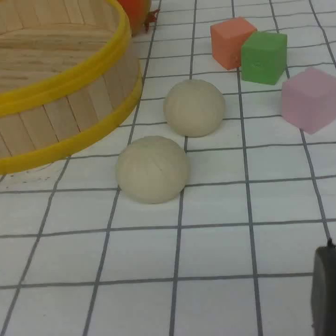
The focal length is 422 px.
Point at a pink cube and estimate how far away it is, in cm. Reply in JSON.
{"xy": [313, 98], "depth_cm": 32.1}
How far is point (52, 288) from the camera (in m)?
0.259
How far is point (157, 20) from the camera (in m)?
0.512
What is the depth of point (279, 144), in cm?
32.1
